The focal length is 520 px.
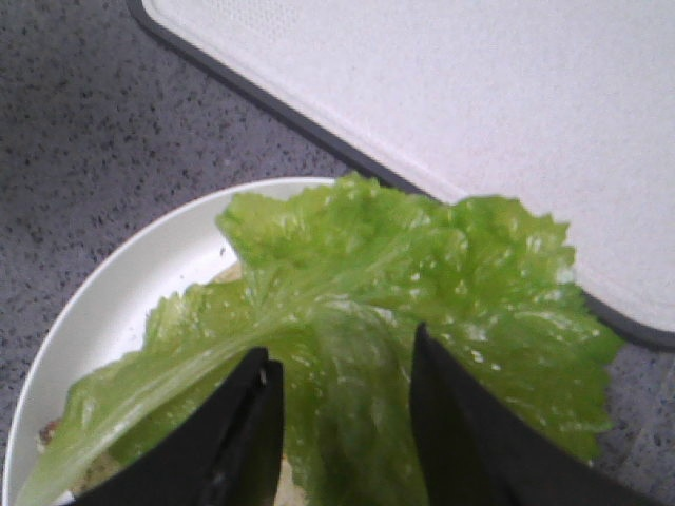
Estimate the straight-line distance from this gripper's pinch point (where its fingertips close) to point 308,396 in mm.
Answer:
18

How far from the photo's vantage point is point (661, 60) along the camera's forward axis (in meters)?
0.239

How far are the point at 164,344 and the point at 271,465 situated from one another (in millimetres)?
57

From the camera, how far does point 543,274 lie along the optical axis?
0.151 m

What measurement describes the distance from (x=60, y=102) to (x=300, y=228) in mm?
153

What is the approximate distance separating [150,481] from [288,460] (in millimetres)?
66

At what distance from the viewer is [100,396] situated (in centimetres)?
13.2

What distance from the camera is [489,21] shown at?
0.820 feet

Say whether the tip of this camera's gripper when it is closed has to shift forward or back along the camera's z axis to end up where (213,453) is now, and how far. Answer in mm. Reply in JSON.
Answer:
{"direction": "back", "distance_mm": 43}

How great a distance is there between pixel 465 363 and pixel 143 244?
0.406ft

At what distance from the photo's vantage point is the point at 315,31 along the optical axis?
0.819 ft

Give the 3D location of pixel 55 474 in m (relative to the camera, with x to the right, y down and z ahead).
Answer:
(-0.068, 0.057, 0.127)

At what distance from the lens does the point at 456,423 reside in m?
0.080

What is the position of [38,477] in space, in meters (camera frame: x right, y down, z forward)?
(-0.073, 0.058, 0.129)

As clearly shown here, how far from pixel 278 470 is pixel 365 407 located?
0.031 m

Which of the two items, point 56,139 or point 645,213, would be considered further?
point 56,139

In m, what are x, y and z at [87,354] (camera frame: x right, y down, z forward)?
(-0.087, 0.040, 0.184)

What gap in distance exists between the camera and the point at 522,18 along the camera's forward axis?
0.821ft

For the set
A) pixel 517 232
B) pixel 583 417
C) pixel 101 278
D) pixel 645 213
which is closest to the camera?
pixel 583 417

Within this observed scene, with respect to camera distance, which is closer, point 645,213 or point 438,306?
point 438,306

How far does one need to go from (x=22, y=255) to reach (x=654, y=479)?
251 mm

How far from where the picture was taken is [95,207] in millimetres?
222

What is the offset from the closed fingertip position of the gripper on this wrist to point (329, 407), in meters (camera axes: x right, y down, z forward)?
(-0.004, 0.009, 0.011)

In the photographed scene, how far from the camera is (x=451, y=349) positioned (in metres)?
0.138

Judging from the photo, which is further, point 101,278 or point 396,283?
point 101,278

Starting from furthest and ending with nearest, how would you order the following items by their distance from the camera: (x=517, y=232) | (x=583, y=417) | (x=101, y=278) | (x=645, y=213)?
(x=645, y=213), (x=101, y=278), (x=517, y=232), (x=583, y=417)

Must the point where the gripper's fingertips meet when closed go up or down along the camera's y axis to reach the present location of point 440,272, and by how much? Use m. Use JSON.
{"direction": "up", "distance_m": 0.023}
